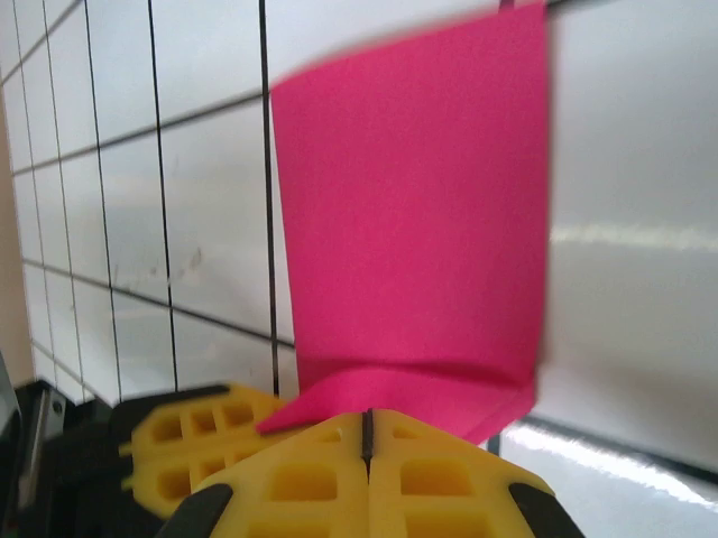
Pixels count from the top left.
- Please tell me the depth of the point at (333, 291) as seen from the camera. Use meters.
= 0.159
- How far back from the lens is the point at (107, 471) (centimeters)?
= 13.6
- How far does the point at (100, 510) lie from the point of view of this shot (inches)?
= 5.1
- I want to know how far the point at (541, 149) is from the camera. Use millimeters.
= 105
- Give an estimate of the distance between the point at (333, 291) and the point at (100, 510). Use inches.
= 3.8
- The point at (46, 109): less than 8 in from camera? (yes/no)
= no
